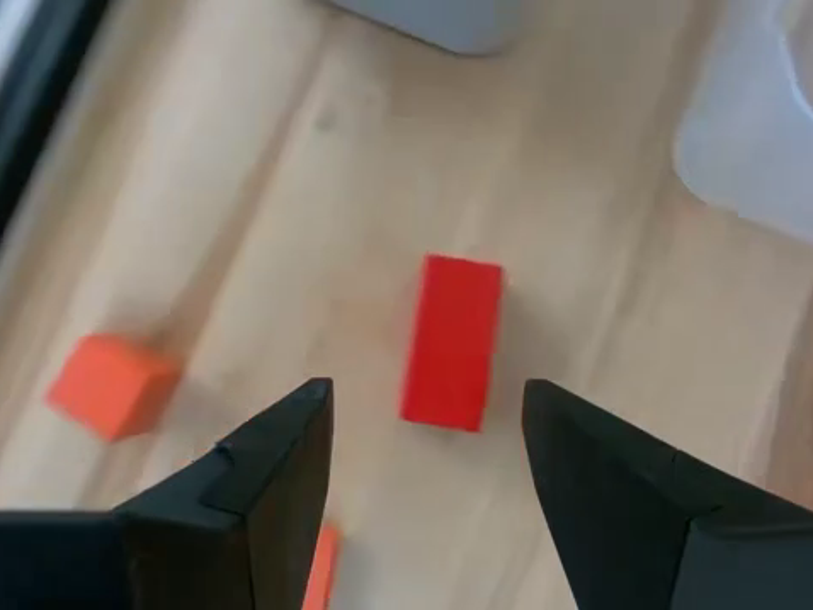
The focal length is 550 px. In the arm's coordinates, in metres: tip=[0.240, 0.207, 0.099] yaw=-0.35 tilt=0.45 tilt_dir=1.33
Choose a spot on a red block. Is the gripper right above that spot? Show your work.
Red block: at (446, 383)
Going straight down, the gripper lands at: (431, 389)
Gap right in the image ≈ 0.005 m
Gap up in the image ≈ 0.003 m
Image right, in the arm's axes = (cos(yaw), sin(yaw)) = (cos(-0.35), sin(-0.35)) = (0.939, -0.343)
Image up, in the arm's axes = (-sin(yaw), cos(yaw)) = (0.343, 0.939)
Move = gap right × image right + gap up × image up = 0.005 × (0.939, -0.343) + 0.003 × (0.343, 0.939) = (0.006, 0.001) m
Target = tip + move = (0.240, 0.207) + (0.006, 0.001) = (0.246, 0.208) m
Length of the move = √(0.006² + 0.001²) = 0.006 m
Lined up (within 0.02 m)? 0.006 < 0.02, so yes
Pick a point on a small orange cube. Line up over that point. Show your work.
Small orange cube: at (118, 381)
Going straight down, the gripper lands at: (431, 389)
Gap right in the image ≈ -0.115 m
Gap up in the image ≈ 0.003 m
Image right, in the arm's axes = (cos(yaw), sin(yaw)) = (cos(-0.35), sin(-0.35)) = (0.939, -0.343)
Image up, in the arm's axes = (-sin(yaw), cos(yaw)) = (0.343, 0.939)
Move = gap right × image right + gap up × image up = -0.115 × (0.939, -0.343) + 0.003 × (0.343, 0.939) = (-0.107, 0.042) m
Target = tip + move = (0.240, 0.207) + (-0.107, 0.042) = (0.133, 0.249) m
Length of the move = √((-0.107)² + 0.042²) = 0.115 m
Lined up before the move (within 0.02 m)? 0.115 ≥ 0.02, so no
